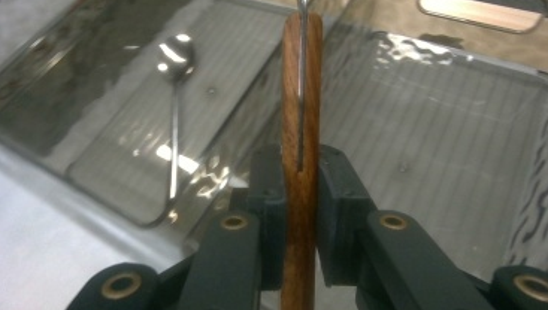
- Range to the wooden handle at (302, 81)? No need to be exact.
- 9 centimetres
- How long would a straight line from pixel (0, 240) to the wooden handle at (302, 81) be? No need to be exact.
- 29 centimetres
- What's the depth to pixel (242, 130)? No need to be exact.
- 19 centimetres
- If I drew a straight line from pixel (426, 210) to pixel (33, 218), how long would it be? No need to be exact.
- 30 centimetres
